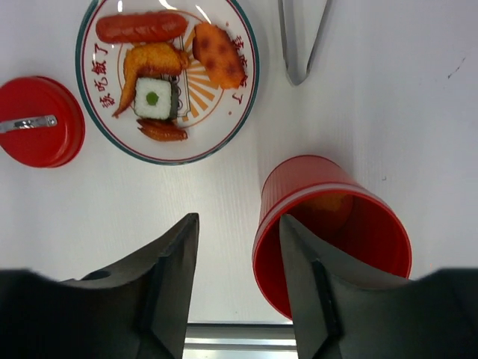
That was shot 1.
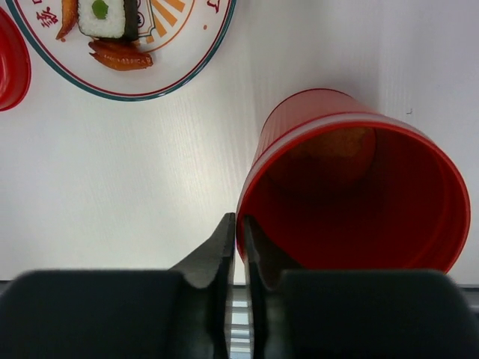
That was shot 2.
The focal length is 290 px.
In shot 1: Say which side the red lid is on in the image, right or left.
left
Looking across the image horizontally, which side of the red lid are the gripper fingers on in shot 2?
right
